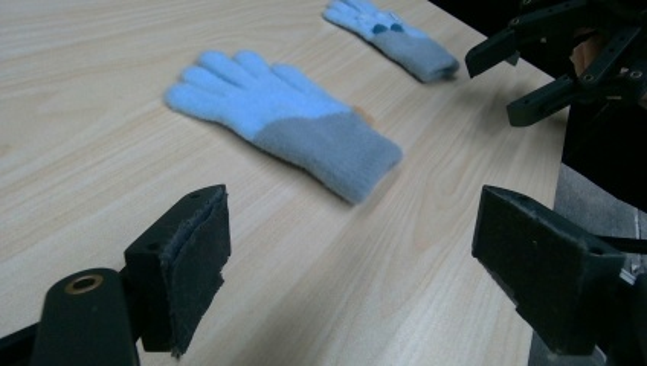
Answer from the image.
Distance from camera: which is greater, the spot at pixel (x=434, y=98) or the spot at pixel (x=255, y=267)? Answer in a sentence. I'd go with the spot at pixel (x=434, y=98).
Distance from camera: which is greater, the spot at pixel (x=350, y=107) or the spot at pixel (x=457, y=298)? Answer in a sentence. I'd go with the spot at pixel (x=350, y=107).
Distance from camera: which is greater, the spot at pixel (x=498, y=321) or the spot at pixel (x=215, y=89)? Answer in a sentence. I'd go with the spot at pixel (x=215, y=89).
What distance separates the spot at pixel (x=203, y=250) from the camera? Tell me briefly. Roughly 7.7 cm from the viewpoint.
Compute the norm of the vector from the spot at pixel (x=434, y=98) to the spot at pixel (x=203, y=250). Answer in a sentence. It's about 24.7 cm.
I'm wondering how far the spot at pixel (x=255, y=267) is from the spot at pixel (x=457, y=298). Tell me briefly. 9.7 cm or so.
